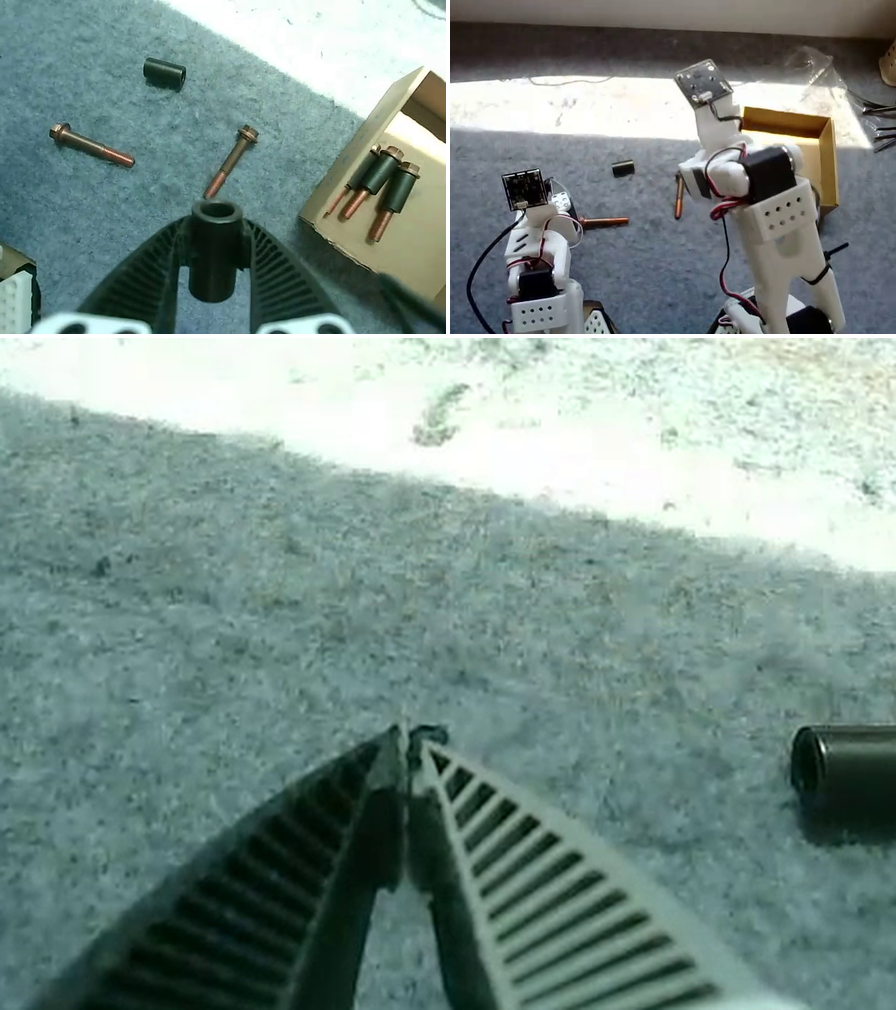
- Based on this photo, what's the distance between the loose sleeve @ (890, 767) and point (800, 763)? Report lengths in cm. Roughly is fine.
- 2 cm
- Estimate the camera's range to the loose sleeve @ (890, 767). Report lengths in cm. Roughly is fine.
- 20 cm
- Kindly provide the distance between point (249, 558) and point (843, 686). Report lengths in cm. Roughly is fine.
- 15 cm
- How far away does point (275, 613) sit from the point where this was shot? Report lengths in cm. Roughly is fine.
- 23 cm
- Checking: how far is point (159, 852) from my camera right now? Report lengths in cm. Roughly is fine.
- 20 cm
